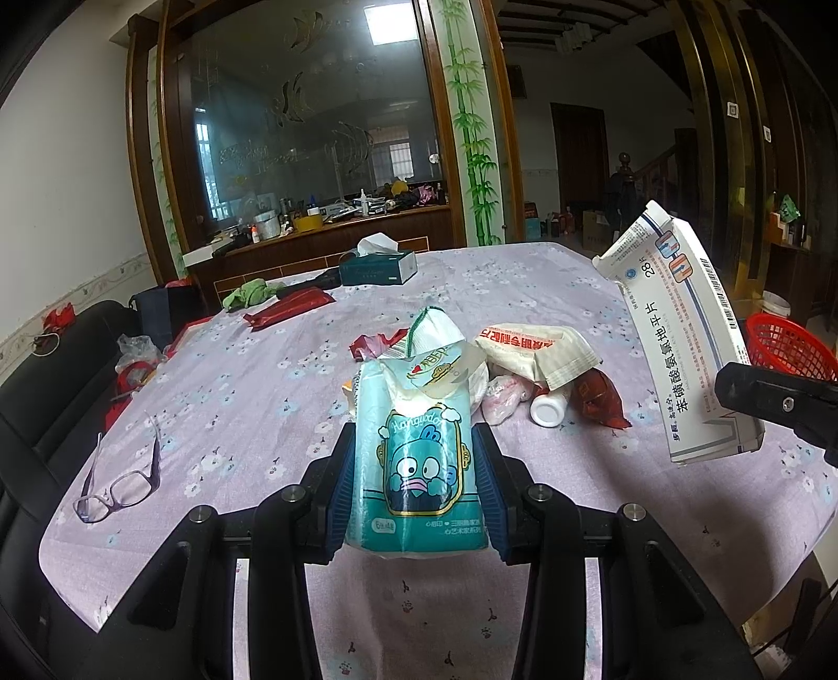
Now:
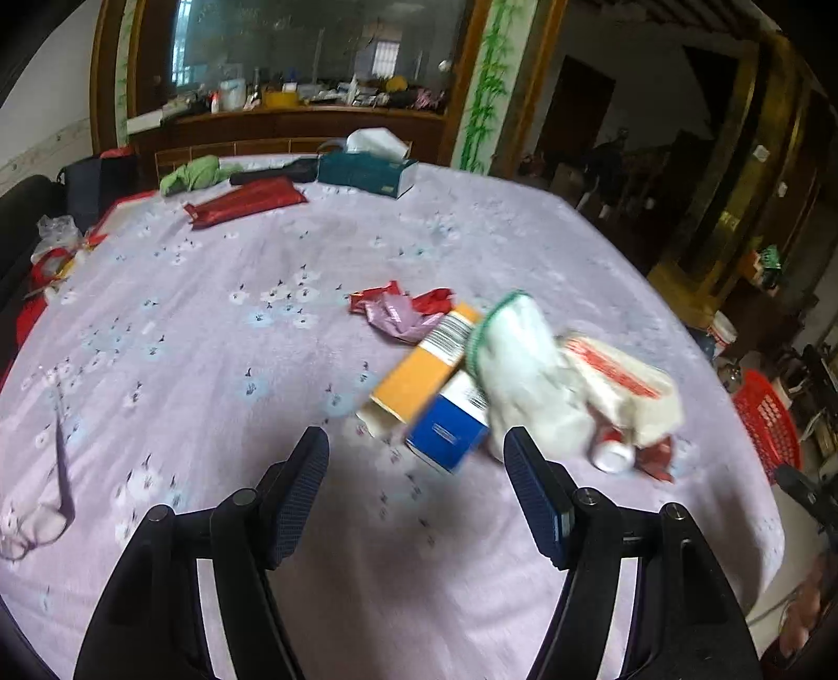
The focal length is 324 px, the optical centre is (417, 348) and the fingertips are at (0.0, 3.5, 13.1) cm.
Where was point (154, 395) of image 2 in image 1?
[226, 420]
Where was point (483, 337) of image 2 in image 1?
[411, 342]
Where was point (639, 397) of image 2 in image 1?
[538, 350]
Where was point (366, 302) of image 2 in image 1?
[360, 349]
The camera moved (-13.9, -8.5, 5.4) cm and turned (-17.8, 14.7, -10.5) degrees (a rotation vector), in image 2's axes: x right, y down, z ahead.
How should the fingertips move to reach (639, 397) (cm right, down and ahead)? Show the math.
Match in image 1: (538, 350)
Lens distortion: too large to triangulate
Depth ≈ 17.1 cm
Right of the camera ≈ 14.4 cm
Down from the camera ≈ 3.2 cm
From the fingertips = (right, down, depth) - fingertips = (14.4, 3.2, 17.1) - (0.0, 3.5, 13.1) = (14.4, -0.3, 4.0) cm
Between the fingers? no
